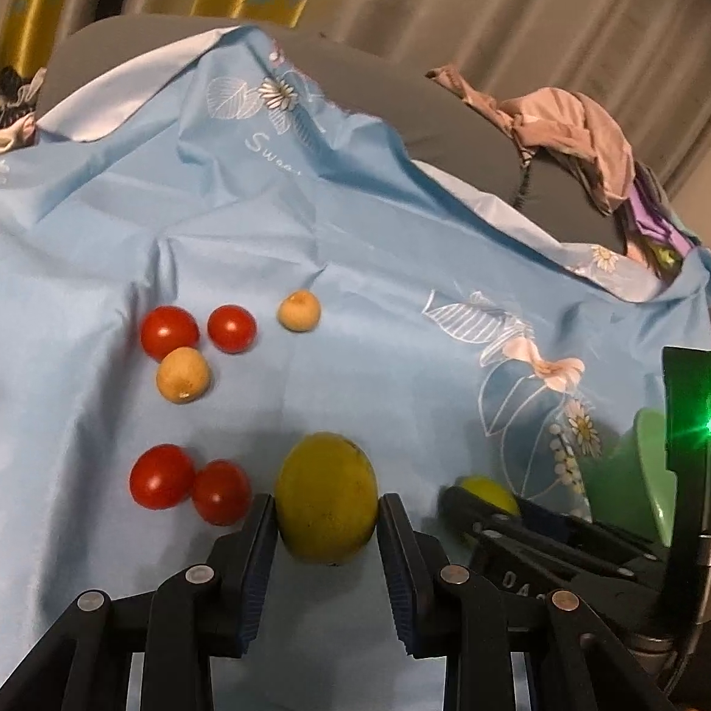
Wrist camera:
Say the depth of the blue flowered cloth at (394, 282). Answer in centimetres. 25.5 cm
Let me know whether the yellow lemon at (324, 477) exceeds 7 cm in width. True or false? false
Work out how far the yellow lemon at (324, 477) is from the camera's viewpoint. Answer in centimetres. 10.7 cm
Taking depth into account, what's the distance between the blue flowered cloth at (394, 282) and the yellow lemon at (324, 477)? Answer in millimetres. 191 mm
